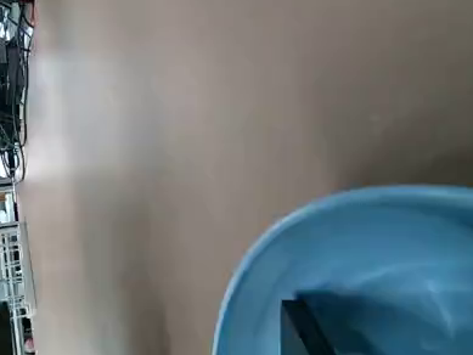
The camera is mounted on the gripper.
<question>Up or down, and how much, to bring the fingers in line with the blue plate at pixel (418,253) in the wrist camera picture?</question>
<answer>3.4 cm up</answer>
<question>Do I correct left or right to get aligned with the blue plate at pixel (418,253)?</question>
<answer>right</answer>
